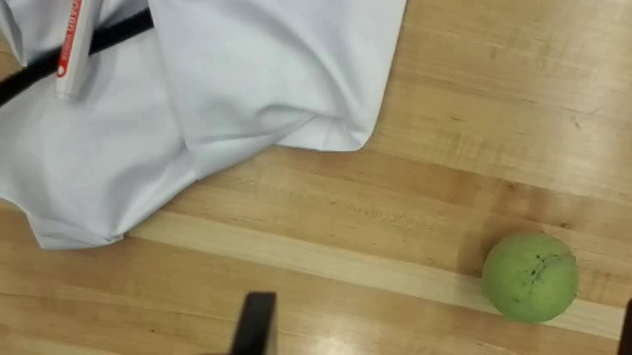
[request] Does the right side of the frame lie nearer to the tennis ball than the left side does?
[reply] yes
[request] Is the right half of the image free of the tennis ball?
[reply] no
